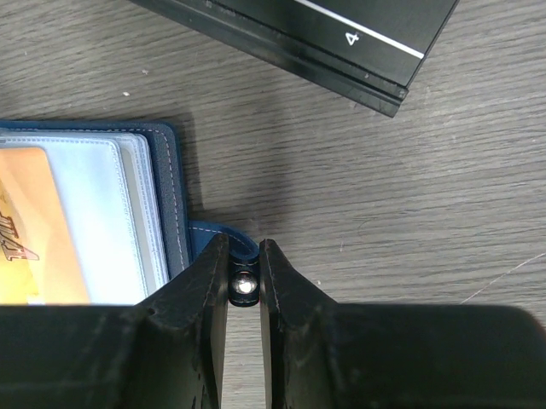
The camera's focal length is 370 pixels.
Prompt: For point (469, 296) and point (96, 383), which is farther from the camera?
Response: Point (469, 296)

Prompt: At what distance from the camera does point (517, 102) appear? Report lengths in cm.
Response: About 12.8 cm

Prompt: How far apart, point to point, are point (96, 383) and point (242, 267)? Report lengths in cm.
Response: About 10.2 cm

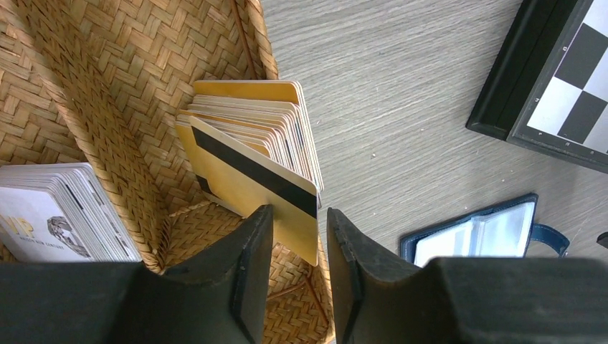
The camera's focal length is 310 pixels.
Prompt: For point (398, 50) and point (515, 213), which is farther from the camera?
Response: Point (515, 213)

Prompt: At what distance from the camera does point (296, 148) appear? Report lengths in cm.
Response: About 14.4 cm

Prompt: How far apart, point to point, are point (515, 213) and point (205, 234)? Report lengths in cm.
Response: About 29.2 cm

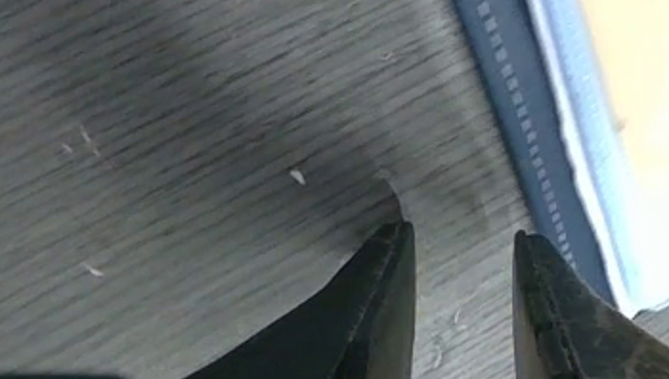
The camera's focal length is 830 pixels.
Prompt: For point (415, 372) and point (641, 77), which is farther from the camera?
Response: Point (415, 372)

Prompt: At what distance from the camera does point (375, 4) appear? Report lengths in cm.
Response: About 12.6 cm

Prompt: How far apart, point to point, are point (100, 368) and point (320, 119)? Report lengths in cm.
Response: About 5.7 cm

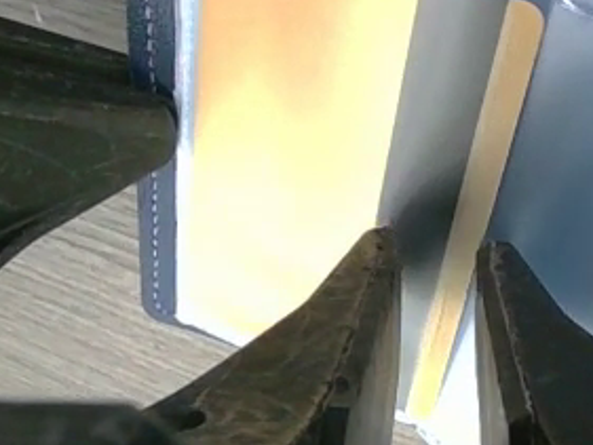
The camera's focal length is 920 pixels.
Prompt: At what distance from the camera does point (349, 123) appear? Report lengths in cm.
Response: About 14.7 cm

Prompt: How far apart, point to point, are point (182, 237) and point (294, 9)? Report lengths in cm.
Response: About 5.7 cm

